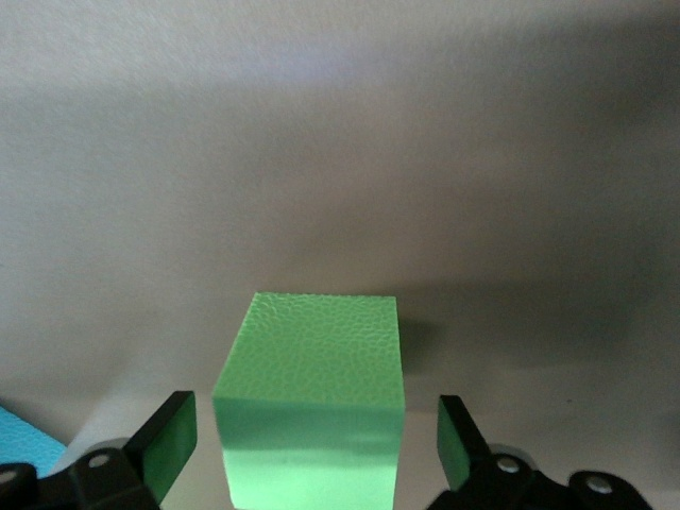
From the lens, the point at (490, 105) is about 13.7 centimeters away.
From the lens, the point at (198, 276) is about 17.6 centimeters away.
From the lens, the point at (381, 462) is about 13.4 centimeters away.
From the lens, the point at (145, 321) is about 18.9 centimeters away.
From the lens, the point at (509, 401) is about 19.8 centimeters away.
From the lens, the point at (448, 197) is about 15.2 centimeters away.
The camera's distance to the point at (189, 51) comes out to 13.4 centimeters.
